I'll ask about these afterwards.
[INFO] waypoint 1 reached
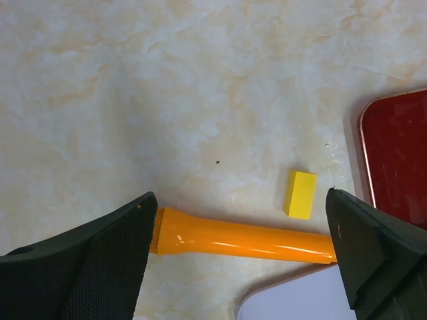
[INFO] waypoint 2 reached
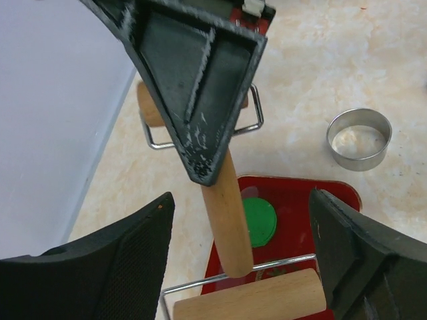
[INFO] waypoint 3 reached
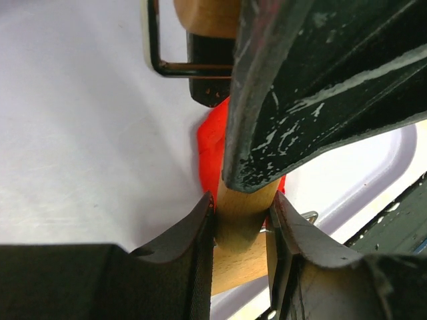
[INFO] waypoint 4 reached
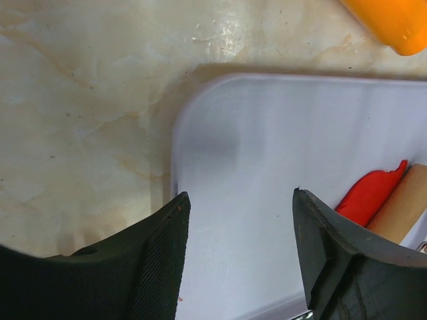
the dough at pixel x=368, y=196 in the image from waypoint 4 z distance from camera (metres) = 0.241
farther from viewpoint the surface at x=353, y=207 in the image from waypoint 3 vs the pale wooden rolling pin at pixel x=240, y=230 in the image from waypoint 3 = surface at x=353, y=207 in the image from waypoint 3
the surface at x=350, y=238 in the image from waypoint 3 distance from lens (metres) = 0.238
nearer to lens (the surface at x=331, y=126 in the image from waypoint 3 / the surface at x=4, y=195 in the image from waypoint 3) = surface at x=331, y=126 in the image from waypoint 3
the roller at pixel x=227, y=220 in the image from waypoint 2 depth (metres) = 0.171
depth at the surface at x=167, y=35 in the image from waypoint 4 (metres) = 0.130
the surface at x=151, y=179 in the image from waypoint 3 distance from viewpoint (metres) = 0.177
